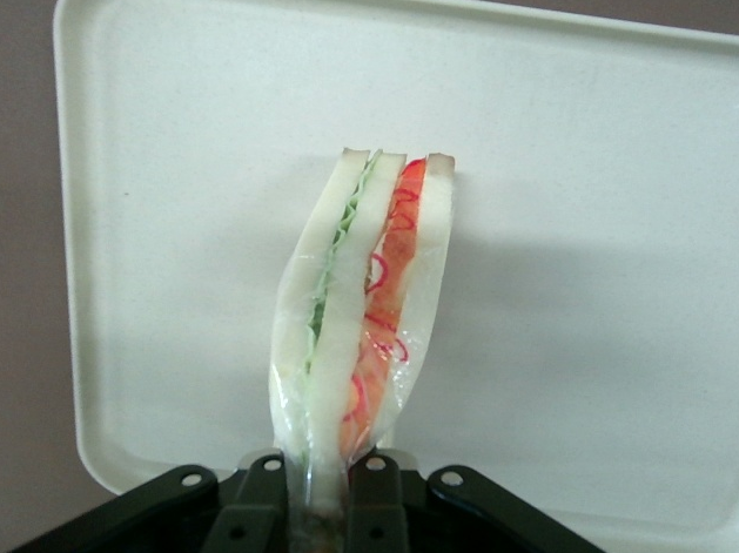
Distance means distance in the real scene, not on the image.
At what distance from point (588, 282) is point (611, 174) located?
0.171 feet

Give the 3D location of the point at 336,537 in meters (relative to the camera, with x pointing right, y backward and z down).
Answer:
(-0.008, -0.110, 0.064)

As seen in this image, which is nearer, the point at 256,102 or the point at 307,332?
the point at 307,332

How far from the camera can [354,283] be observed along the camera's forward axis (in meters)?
0.141

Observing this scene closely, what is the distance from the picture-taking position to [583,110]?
0.204m

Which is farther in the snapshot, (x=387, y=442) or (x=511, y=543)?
(x=387, y=442)

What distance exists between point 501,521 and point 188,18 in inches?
8.74

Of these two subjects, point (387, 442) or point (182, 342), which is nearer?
point (387, 442)

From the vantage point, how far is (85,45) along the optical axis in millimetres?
202

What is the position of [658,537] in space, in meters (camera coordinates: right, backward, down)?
(0.168, -0.260, 0.151)

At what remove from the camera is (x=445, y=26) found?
0.646ft

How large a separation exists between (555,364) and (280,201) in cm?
16.2

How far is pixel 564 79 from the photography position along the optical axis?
201 mm

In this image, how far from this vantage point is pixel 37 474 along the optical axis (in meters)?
0.262

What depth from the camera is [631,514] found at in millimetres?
257

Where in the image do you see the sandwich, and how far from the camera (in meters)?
[363, 312], 0.136 meters

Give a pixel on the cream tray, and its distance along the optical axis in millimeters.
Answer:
(604,230), 217 millimeters

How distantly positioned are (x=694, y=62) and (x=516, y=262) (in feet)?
0.372

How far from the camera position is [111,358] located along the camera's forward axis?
0.241 metres
